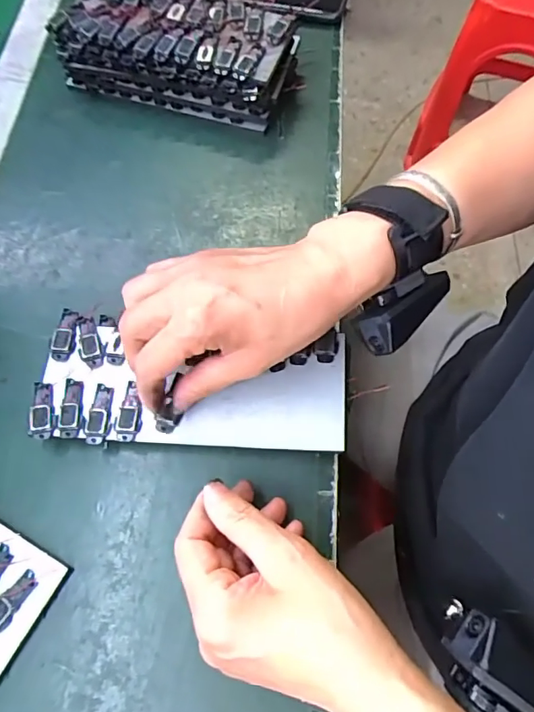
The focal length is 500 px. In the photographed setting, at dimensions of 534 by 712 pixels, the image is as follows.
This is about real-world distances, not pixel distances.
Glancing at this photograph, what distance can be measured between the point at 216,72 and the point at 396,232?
0.23m

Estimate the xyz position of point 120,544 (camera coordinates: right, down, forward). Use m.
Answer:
(-0.091, 0.116, 0.310)

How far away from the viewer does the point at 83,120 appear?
46.3 centimetres

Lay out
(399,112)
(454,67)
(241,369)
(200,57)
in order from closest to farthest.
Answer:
(241,369) → (200,57) → (454,67) → (399,112)

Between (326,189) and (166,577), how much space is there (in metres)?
0.31

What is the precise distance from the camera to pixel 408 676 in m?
0.22

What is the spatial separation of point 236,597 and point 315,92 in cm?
42.6

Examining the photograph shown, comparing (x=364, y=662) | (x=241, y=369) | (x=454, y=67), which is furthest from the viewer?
(x=454, y=67)

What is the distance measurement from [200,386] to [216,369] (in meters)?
0.01

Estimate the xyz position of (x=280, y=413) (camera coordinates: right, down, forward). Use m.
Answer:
(0.009, 0.037, 0.325)

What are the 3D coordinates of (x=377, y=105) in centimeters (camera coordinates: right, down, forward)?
(30.6, -69.1, 138.8)

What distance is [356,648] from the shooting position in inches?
8.63

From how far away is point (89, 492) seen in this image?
32.4cm

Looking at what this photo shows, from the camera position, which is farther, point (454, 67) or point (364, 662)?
point (454, 67)

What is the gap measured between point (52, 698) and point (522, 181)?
40.1cm

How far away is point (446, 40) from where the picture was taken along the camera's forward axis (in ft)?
5.06

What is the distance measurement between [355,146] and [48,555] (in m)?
1.29

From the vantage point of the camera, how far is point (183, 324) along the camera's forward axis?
0.26 m

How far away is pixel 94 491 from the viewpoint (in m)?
0.32

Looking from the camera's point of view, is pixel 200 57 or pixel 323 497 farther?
pixel 200 57

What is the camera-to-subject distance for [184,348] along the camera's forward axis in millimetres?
267

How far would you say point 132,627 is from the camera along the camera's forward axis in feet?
0.96

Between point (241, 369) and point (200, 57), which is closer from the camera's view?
point (241, 369)
